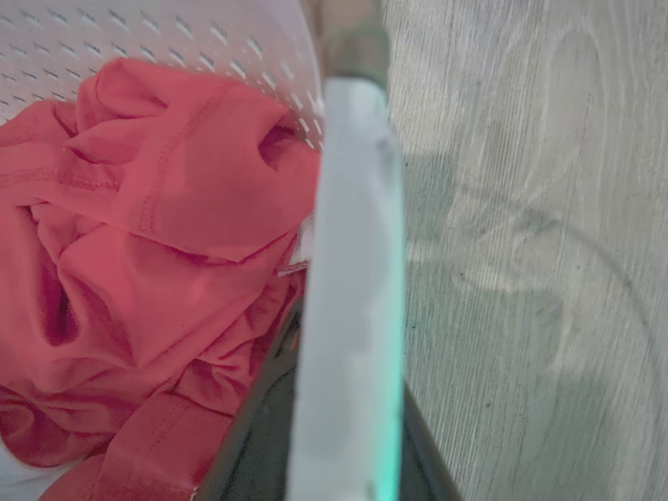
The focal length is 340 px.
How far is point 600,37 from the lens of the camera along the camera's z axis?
7.58 inches

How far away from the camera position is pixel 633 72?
0.192 m

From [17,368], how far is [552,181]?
295mm

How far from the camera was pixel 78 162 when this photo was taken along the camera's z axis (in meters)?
0.146

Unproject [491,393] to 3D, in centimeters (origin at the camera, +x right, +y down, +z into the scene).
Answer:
(9.3, 8.5, 20.6)

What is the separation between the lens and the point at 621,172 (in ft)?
0.637

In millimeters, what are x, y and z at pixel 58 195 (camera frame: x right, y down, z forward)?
(-119, -24, 142)

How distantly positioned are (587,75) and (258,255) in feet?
0.691

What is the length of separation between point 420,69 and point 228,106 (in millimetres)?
133

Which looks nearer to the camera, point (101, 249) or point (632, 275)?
point (101, 249)

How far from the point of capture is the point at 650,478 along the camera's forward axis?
19.5 cm

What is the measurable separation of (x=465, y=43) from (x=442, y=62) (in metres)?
0.017

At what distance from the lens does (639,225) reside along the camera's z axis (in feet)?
0.637

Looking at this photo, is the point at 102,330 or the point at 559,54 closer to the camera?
the point at 102,330

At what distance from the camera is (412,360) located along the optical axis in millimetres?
210

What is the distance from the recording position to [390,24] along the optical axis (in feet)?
0.669

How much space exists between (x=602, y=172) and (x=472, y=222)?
7.7 cm

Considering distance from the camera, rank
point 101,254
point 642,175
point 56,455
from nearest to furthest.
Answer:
1. point 101,254
2. point 56,455
3. point 642,175

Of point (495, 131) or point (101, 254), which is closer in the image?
point (101, 254)

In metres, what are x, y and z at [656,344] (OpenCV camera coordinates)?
(0.184, 0.054, 0.195)

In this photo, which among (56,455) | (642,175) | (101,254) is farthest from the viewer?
(642,175)

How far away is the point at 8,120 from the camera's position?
0.543 ft

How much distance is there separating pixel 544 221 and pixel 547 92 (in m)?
0.074
